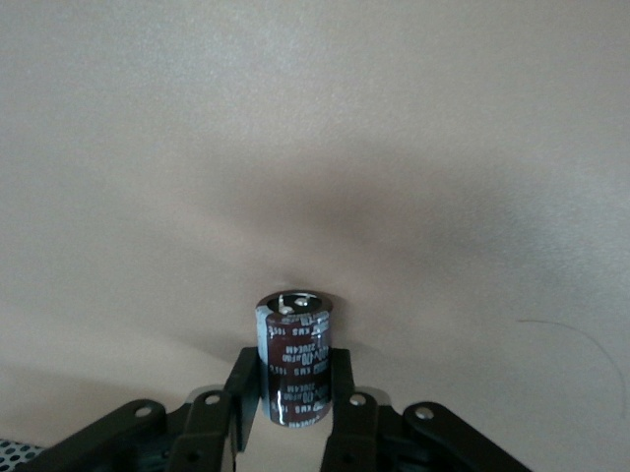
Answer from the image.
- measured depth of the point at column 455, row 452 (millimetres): 93
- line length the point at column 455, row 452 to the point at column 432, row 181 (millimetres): 95
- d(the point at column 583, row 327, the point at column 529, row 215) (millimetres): 55
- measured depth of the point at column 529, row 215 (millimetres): 150
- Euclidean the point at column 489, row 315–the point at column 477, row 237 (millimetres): 35
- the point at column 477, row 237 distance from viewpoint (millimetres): 153
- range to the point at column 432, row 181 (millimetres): 149
